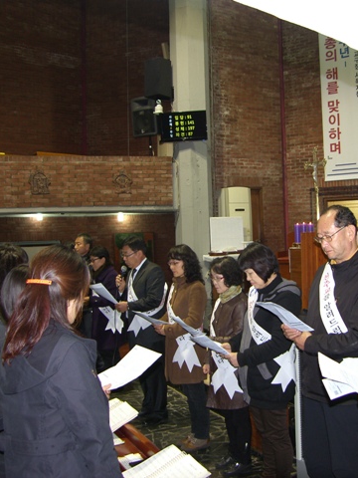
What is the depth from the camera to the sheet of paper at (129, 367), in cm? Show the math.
Edge pixels: (103, 389), (153, 350)
Real size across the line of sight ≈ 24.4 cm
Size in the image = √((153 - 103)² + (389 - 350)²) = 63 px
Focal length ≈ 520 px
Depth = focal length · real size / size in the image = 520 · 24.4 / 63 = 201.4 cm
